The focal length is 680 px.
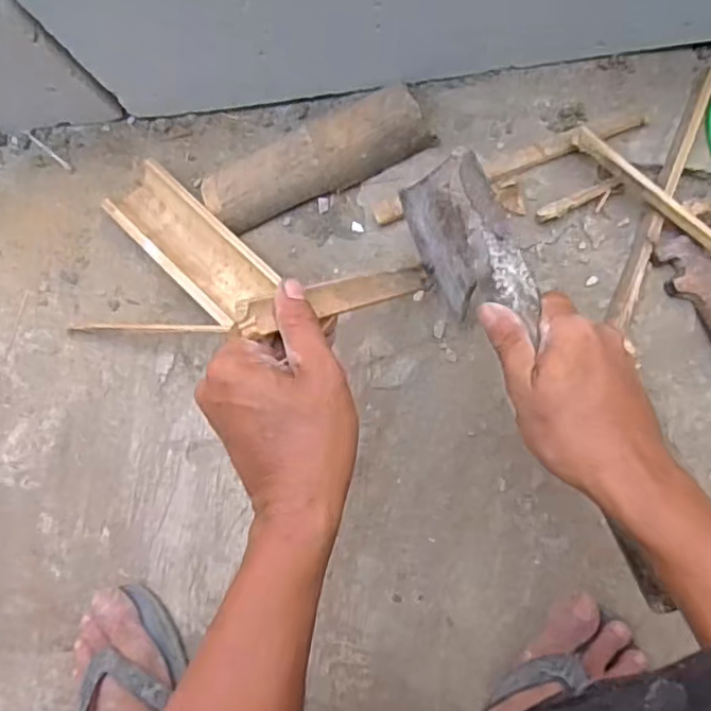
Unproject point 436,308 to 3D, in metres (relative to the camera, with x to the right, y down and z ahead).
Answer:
(0.066, -0.038, 0.555)

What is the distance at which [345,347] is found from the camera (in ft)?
1.860

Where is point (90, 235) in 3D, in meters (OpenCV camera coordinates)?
(-0.244, -0.111, 0.627)

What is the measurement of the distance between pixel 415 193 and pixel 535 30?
17.6 cm

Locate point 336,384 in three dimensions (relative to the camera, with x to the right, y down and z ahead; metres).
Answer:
(-0.010, 0.016, 0.362)

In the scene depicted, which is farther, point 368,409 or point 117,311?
point 117,311

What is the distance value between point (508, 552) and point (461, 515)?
48 mm

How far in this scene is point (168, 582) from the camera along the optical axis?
573 mm

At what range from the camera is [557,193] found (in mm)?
560

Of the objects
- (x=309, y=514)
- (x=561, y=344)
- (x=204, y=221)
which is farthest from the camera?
(x=204, y=221)

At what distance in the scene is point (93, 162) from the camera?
63.7 centimetres

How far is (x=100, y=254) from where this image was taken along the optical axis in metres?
0.626

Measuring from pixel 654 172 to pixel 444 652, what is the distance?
421 millimetres

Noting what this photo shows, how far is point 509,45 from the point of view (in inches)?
21.71

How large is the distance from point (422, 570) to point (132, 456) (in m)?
0.273

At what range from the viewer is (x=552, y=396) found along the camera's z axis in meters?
0.390

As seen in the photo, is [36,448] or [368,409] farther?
[36,448]

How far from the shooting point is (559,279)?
551 millimetres

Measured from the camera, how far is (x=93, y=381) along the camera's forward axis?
625 millimetres

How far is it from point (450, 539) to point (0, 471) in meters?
0.413

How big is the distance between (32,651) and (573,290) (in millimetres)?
565

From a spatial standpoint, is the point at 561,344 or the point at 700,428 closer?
the point at 561,344

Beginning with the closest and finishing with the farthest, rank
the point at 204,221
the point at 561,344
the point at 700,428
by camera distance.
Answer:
the point at 561,344 → the point at 700,428 → the point at 204,221
